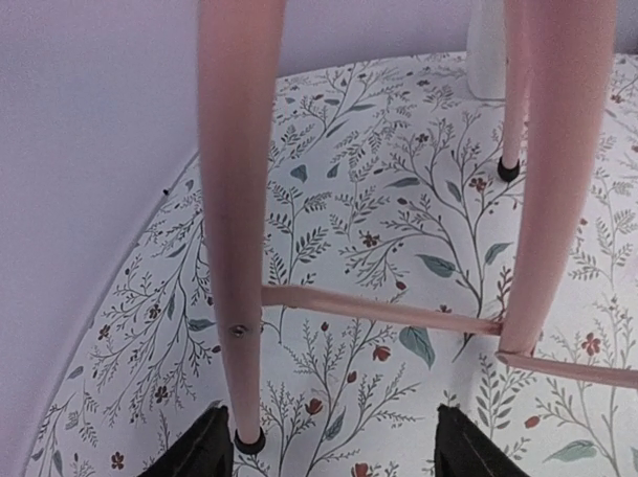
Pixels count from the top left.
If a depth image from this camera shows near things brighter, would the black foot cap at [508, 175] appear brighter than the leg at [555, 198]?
No.
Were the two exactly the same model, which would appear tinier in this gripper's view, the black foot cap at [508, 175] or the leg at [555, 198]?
The black foot cap.
